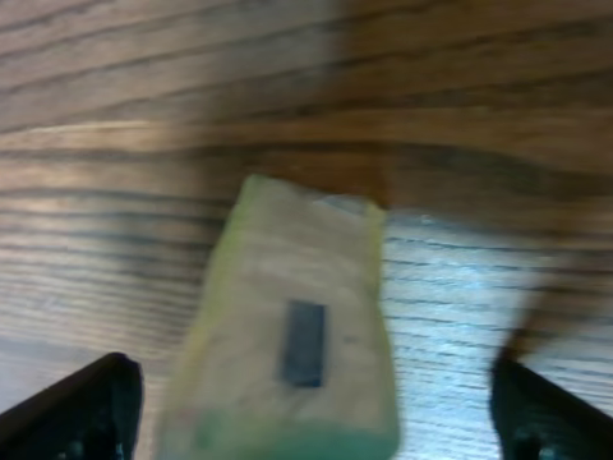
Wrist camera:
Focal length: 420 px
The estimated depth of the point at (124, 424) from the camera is 9.1 centimeters.
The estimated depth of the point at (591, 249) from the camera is 7.2 centimeters.
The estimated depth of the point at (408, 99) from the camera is 6.7 centimeters.
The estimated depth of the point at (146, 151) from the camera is 8.6 centimeters.
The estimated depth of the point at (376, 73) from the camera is 6.6 centimeters.
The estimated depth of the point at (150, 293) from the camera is 11.2 centimeters.
